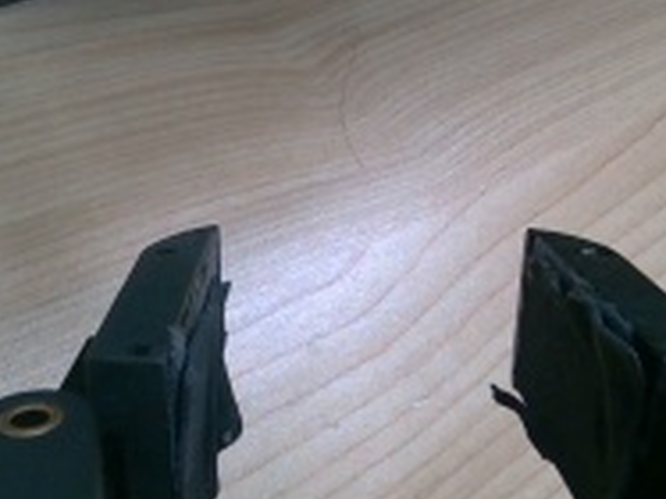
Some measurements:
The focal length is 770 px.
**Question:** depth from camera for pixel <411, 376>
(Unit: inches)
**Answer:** 6.6 in.

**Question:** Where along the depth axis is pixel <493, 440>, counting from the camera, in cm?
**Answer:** 16.7 cm.

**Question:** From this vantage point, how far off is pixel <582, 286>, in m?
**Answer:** 0.089 m.

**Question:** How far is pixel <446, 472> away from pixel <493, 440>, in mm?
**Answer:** 14 mm.

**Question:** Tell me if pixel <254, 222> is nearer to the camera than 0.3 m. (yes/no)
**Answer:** Yes.

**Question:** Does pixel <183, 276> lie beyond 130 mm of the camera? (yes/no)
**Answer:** No.

